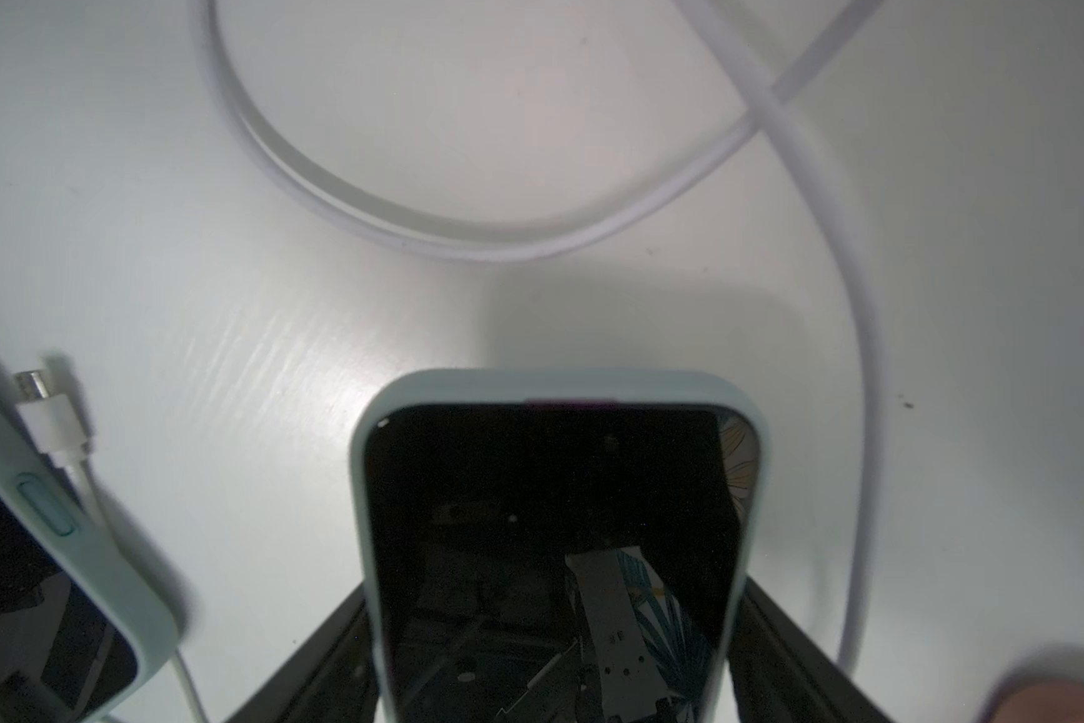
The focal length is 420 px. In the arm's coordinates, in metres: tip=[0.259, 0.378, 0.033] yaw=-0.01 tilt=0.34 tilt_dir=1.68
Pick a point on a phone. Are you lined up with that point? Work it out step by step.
Phone: pixel (504, 646)
Going straight down, the gripper lands at: (558, 595)
Error right in the image ≈ -0.010 m
Error up in the image ≈ -0.001 m
Image right, in the arm's axes = (cos(yaw), sin(yaw)) = (cos(-0.01), sin(-0.01)) = (1.000, -0.010)
Image up, in the arm's axes = (-sin(yaw), cos(yaw)) = (0.010, 1.000)
Move = error right × image right + error up × image up = -0.010 × (1.000, -0.010) + (-0.001) × (0.010, 1.000) = (-0.010, -0.001) m
New position = tip + move = (0.259, 0.378) + (-0.010, -0.001) = (0.249, 0.377) m
Distance to move = √((-0.010)² + (-0.001)²) = 0.010 m
Lined up (within 0.02 m)? 0.010 < 0.02, so yes
